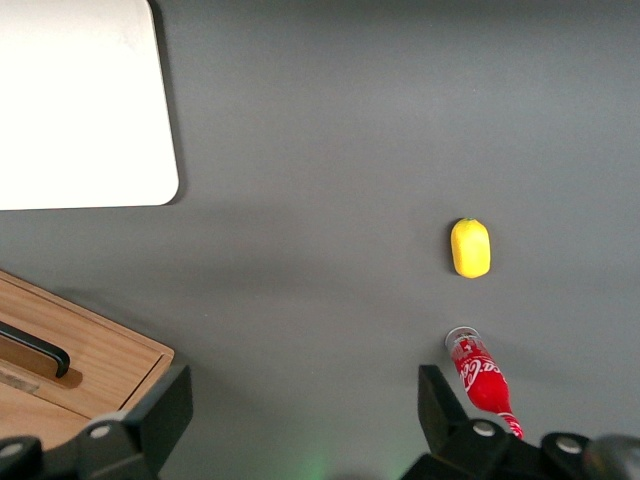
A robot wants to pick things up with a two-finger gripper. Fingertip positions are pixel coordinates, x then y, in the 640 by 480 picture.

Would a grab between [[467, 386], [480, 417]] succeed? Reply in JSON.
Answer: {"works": false, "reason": "slips"}

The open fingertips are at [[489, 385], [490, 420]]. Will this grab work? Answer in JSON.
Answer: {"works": true}

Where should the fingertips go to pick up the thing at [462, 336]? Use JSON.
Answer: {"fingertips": [[476, 406], [513, 395]]}

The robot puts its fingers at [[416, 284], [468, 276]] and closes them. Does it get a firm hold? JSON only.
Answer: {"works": false, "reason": "slips"}

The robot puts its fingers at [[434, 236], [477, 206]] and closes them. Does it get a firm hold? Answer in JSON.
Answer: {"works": false, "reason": "slips"}

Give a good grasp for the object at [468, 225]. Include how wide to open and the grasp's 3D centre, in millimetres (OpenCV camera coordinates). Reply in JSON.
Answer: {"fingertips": [[456, 275], [476, 214]], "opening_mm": 89, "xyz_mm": [191, 7, 521]}

